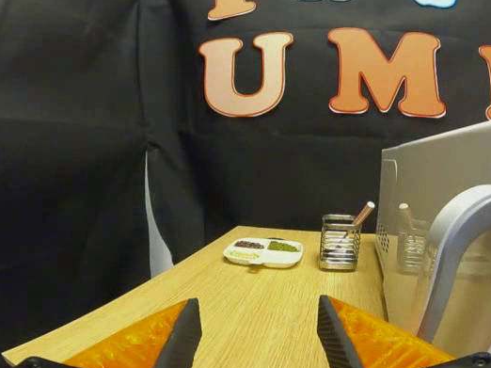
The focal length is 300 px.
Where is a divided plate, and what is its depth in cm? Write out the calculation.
Pixel: (262, 251)
Opposite edges: (223, 251), (303, 254)
Apparent size = sqrt((303 - 223)^2 + (254 - 251)^2) = 80 px
Real size: about 17.1 cm
Depth = focal length * real size / apparent size = 300 * 17.1 / 80 = 64.1 cm
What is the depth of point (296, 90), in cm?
89.5
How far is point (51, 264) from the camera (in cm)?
62.3
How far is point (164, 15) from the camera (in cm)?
99.2
